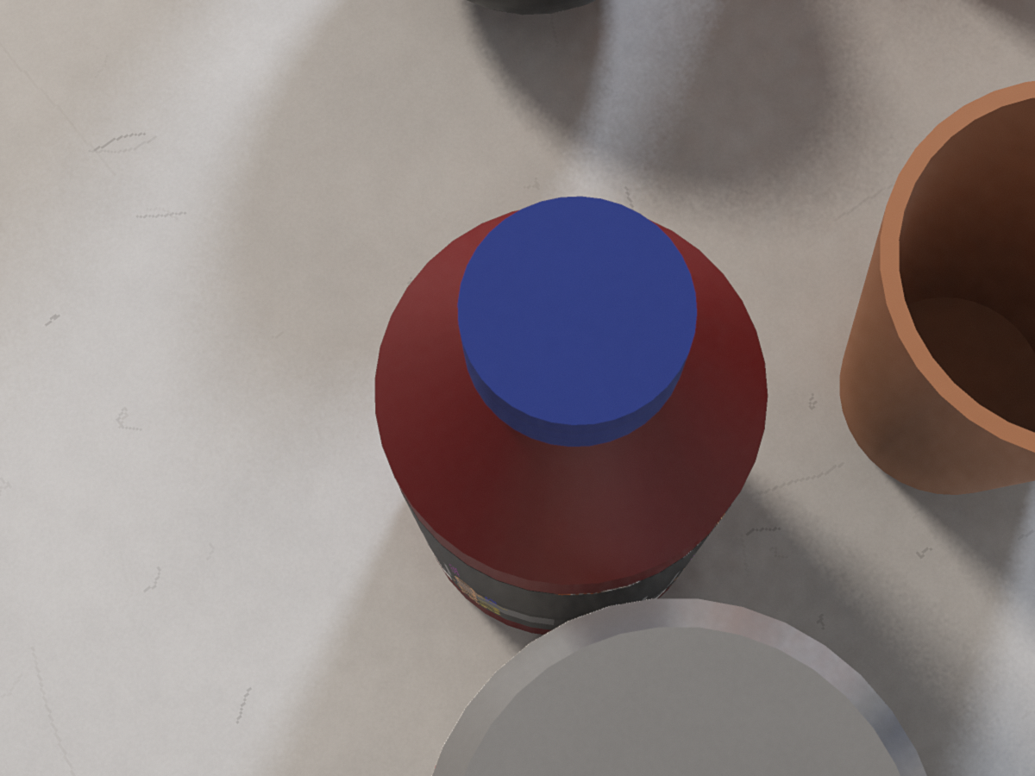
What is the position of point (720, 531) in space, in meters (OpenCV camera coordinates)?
(0.043, 0.030, 0.313)

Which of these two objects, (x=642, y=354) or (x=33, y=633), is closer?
(x=642, y=354)

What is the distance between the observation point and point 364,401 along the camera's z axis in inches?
12.65

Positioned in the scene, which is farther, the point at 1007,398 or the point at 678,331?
the point at 1007,398

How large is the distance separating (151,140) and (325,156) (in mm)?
40

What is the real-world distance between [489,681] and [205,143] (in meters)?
0.186

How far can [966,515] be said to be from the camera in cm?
31.3

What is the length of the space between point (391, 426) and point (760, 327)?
4.99 inches

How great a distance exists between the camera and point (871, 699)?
0.188 metres

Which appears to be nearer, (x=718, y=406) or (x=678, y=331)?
(x=678, y=331)

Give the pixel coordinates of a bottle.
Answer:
(568, 408)

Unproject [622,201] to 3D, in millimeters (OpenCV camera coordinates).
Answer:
(23, -42, 332)

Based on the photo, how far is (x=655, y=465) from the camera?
20.5cm

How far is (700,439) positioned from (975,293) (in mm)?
132

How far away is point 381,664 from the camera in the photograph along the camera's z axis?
12.11 inches

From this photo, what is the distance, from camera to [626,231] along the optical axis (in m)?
0.189

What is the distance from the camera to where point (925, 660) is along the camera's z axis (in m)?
0.306

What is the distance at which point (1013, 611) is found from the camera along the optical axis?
1.011 ft
